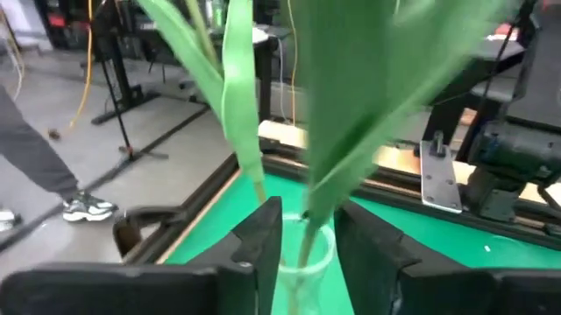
What's the distance to pixel (42, 244) from the camera position? Use a full sentence. -> The distance between the lens and pixel (42, 244) is 1317 mm.
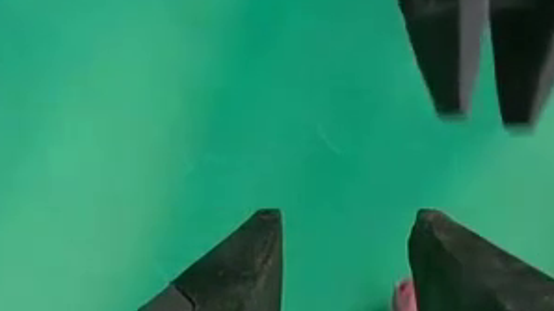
What's the distance to pixel (39, 140) from the camera position? Use a full sentence. -> The distance between the lens and pixel (39, 140) is 408 mm.
